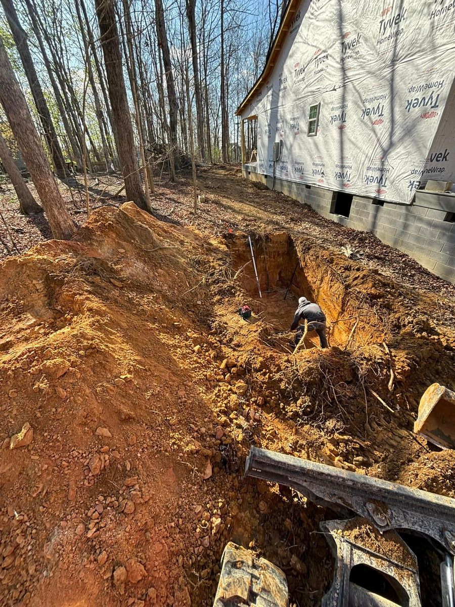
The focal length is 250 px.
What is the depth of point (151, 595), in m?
1.696
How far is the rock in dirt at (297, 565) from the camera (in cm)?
203.7
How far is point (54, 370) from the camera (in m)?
2.336
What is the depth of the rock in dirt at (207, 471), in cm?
232.8
